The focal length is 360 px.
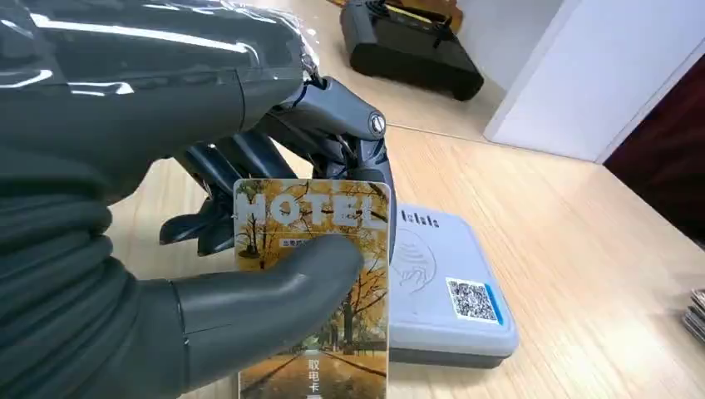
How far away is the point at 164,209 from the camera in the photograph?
0.185 metres

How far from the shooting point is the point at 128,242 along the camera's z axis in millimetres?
163

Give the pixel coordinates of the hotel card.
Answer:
(367,303)

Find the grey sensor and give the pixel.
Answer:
(445, 287)
